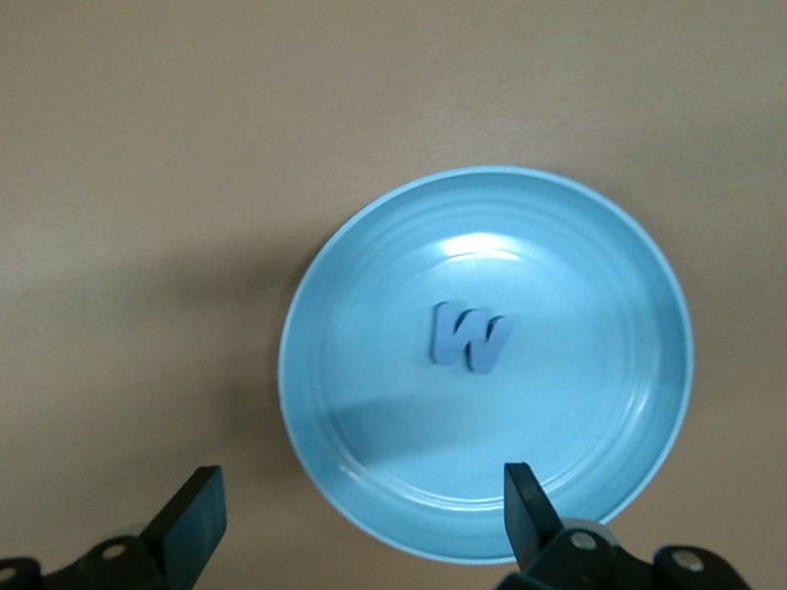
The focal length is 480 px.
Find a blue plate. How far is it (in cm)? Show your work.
Location: (490, 318)
Opposite edges: (291, 440), (676, 284)
Apparent span = sqrt((676 - 291)^2 + (440 - 284)^2) = 415 px
Physical span: about 19.5 cm
Distance from the camera = focal length * physical span / apparent span = 480 * 19.5 / 415 = 22.6 cm
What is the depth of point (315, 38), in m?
0.225
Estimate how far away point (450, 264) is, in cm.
23.6
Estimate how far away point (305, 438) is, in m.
0.233
